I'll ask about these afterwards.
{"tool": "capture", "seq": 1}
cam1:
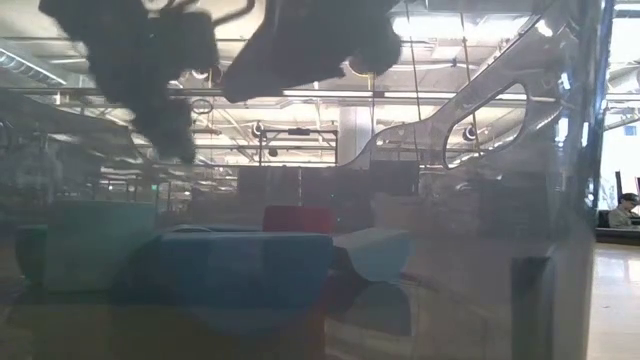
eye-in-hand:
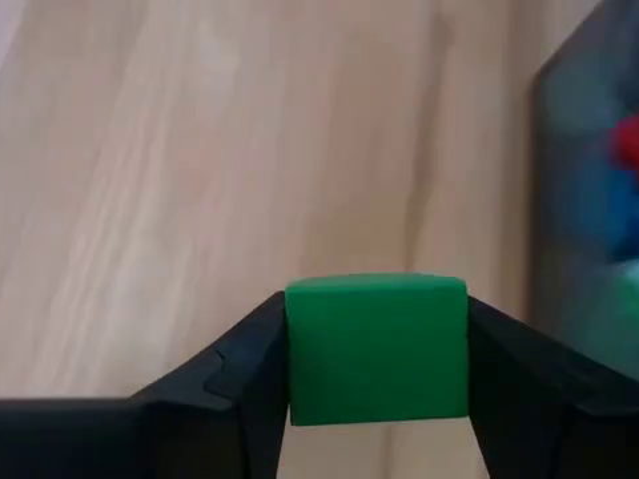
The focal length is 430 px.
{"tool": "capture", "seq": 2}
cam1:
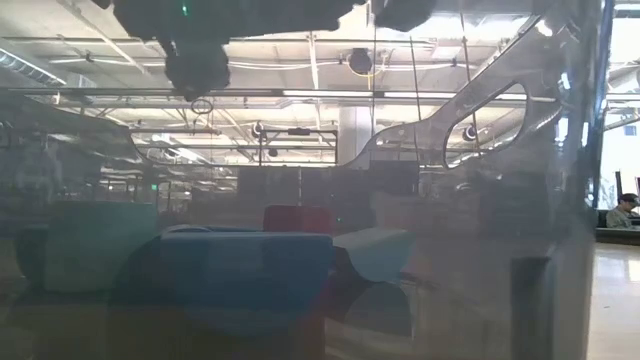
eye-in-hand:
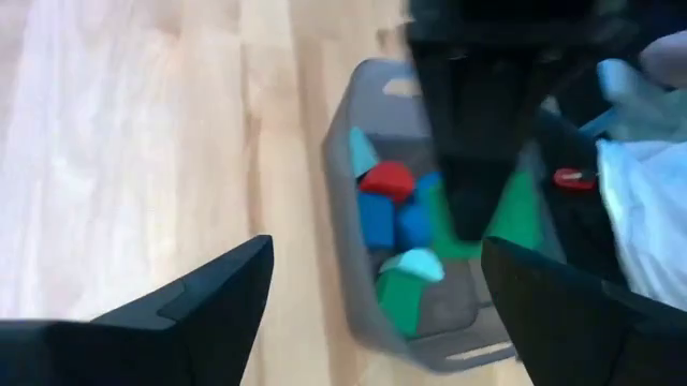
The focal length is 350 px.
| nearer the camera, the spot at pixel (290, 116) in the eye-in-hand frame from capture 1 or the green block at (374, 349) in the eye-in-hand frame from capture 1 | the green block at (374, 349) in the eye-in-hand frame from capture 1 |
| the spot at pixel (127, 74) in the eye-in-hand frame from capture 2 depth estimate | 25 cm |
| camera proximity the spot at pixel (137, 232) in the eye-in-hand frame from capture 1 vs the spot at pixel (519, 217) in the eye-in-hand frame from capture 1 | the spot at pixel (137, 232) in the eye-in-hand frame from capture 1 |
